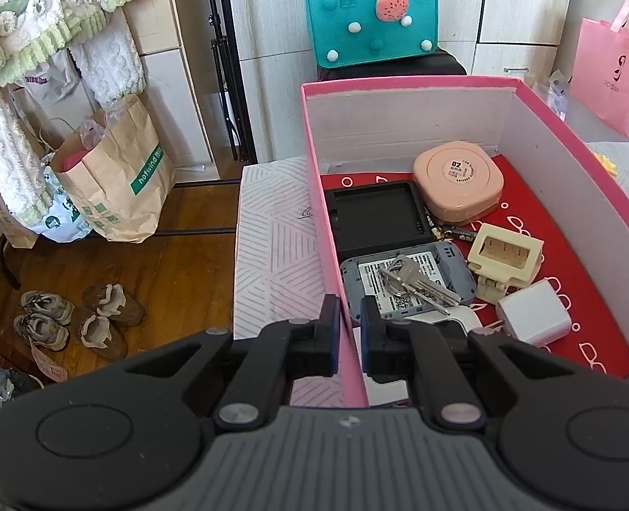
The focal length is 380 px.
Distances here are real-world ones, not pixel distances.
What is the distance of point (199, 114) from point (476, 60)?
2.951ft

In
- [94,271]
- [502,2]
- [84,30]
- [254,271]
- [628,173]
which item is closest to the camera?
[254,271]

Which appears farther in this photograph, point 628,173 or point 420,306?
point 628,173

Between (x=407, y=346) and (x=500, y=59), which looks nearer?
(x=407, y=346)

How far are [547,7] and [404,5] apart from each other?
608mm

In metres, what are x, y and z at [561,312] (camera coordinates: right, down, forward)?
(0.162, 0.042, 0.211)

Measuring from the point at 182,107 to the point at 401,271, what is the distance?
3.503 feet

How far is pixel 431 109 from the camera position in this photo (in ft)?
0.995

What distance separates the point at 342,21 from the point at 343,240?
614mm

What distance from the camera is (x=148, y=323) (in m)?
1.023

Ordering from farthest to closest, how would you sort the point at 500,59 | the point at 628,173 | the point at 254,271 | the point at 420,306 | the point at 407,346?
the point at 500,59 > the point at 628,173 > the point at 254,271 > the point at 420,306 > the point at 407,346

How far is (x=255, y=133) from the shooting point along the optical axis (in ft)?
3.605

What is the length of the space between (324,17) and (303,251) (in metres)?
0.607

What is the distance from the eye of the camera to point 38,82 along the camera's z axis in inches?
33.11

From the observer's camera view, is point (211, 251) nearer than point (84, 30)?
No

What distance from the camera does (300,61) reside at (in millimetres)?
926

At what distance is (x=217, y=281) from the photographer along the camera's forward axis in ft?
3.562

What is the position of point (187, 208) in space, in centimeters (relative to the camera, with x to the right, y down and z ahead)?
(-44.6, -15.7, 126.9)

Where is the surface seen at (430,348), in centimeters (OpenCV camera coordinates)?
(2.7, 2.3, 8.7)

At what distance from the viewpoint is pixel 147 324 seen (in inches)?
40.17

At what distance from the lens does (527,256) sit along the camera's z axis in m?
0.245

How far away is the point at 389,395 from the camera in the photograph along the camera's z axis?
0.699 feet

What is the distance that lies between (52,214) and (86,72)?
0.414 meters
